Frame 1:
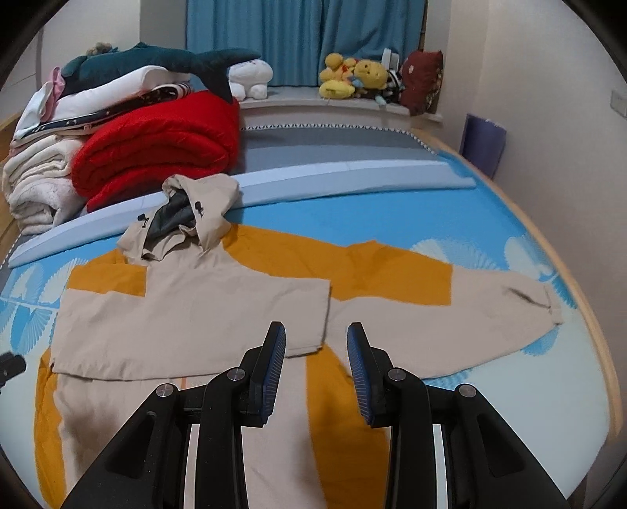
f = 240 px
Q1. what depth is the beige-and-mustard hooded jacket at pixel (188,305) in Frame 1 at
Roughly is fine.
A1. 33 cm from the camera.

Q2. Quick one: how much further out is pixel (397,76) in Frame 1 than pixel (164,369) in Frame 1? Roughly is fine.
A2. 65 cm behind.

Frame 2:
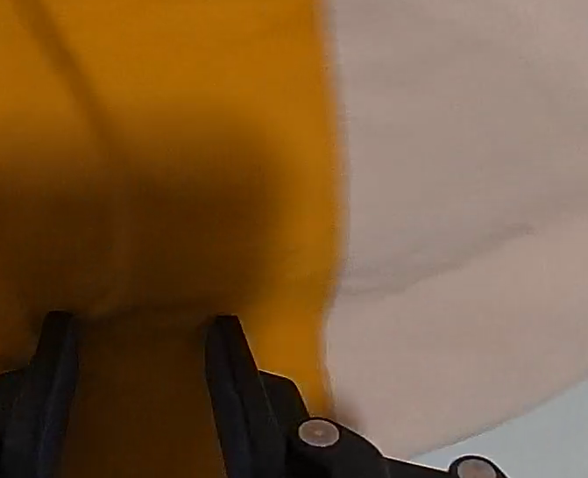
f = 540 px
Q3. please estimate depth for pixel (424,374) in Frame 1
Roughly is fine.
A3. Roughly 27 cm from the viewpoint.

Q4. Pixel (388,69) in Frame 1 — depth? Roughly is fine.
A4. Looks like 89 cm.

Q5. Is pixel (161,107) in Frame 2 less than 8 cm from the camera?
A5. No

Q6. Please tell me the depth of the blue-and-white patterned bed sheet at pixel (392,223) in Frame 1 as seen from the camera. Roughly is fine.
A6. Somewhere near 50 cm.

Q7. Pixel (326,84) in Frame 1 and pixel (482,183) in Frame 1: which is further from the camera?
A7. Pixel (326,84) in Frame 1, it's more distant.

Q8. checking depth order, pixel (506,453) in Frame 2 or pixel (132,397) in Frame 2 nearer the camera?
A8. Pixel (132,397) in Frame 2 is closer to the camera.

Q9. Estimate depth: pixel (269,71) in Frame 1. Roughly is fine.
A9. Roughly 84 cm.

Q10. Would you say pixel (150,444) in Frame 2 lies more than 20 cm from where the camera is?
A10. No

